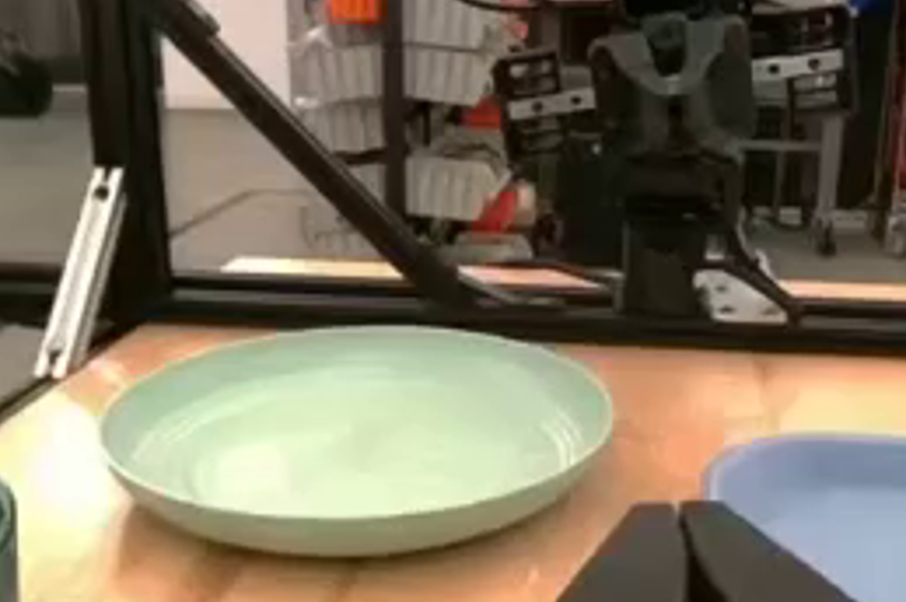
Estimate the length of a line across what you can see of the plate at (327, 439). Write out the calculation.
Real span ~ 23.8 cm
Edges: (103, 442), (606, 442)
Apparent span = 606 - 103 = 503 px
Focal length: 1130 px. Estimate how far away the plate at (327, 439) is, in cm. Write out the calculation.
Depth = focal length * real span / apparent span = 1130 * 23.8 / 503 = 53.5 cm
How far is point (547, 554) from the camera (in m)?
0.48
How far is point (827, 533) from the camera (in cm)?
50.2
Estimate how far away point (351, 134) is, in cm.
256.4
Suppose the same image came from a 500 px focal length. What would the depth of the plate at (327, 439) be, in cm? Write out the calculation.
Depth = focal length * real span / apparent span = 500 * 23.8 / 503 = 23.7 cm
